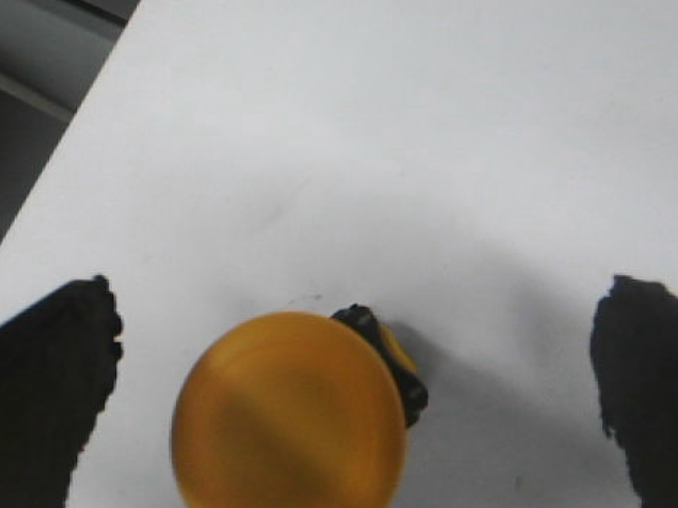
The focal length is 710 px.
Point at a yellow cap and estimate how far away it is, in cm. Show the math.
Location: (288, 435)
Endpoints: (172, 427), (403, 427)
Apparent span = 403 - 172 = 231 px
Actual span ~ 3.8 cm
Depth = focal length * actual span / apparent span = 710 * 3.8 / 231 = 11.7 cm
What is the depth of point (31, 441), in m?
0.081
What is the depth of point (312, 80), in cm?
20.8
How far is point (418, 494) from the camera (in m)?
0.177
